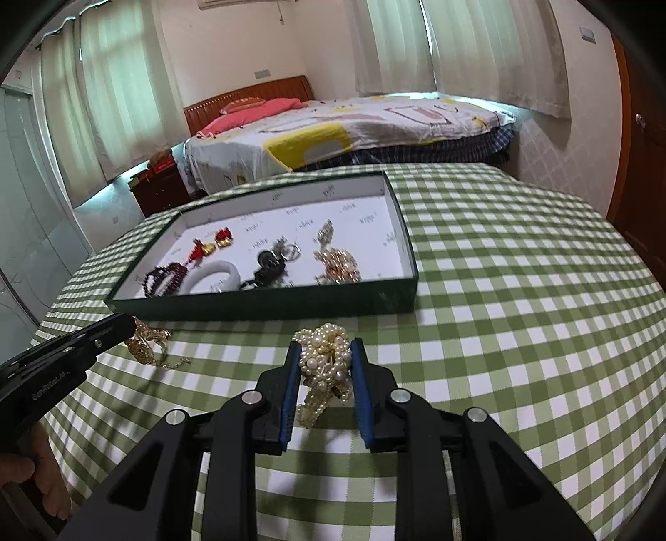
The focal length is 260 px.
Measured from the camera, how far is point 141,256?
0.946ft

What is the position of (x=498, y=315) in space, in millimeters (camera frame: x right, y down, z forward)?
(132, 22, 159)

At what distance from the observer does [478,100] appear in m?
1.008

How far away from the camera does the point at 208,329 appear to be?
20.7cm

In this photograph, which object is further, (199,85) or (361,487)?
(199,85)

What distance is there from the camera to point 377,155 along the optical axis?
633 millimetres

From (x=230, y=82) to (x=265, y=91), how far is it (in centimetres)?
39.8

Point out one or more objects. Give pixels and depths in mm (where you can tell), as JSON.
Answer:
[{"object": "tray", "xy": [267, 306], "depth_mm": 188}, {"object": "pearl bracelet", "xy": [327, 362]}, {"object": "gold chain", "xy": [148, 343]}]

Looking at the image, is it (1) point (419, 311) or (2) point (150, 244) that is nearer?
(1) point (419, 311)

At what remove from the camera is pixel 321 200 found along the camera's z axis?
341 mm

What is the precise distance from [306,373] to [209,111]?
106.31 inches

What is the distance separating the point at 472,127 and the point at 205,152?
1.278m

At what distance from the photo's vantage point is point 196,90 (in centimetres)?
170.3

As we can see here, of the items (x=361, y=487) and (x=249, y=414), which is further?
(x=361, y=487)

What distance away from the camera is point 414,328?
17.0 centimetres

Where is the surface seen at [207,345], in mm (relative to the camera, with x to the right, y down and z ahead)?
(-97, 49, 194)

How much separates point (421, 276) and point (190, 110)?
8.696 ft

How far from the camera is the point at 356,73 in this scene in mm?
1597
